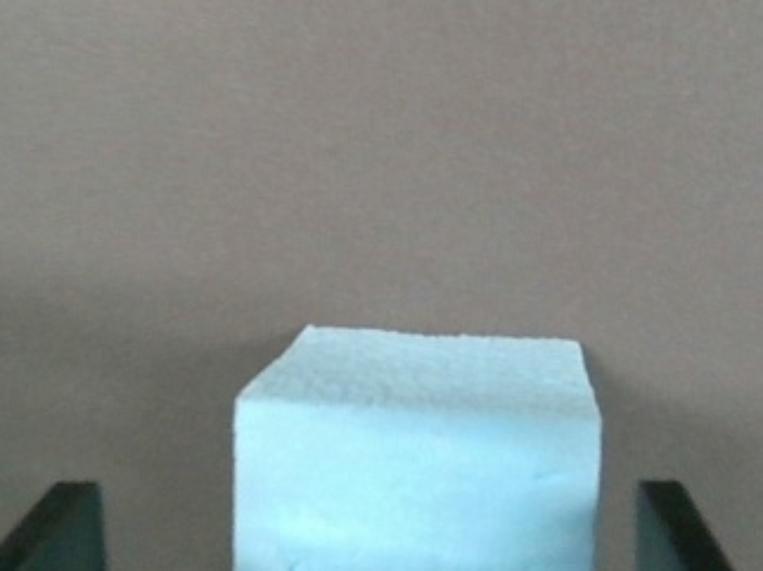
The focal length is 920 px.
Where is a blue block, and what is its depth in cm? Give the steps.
Location: (418, 472)
Edges: (235, 540), (591, 547)
Size in pixels = √((591 − 235)² + (547 − 540)²) = 356 px
Actual size ≈ 5.5 cm
Depth = focal length × actual size ÷ size in pixels = 920 × 5.5 ÷ 356 = 14.2 cm
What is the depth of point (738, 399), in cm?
19.5
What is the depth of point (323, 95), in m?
0.197
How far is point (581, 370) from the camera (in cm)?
17.2
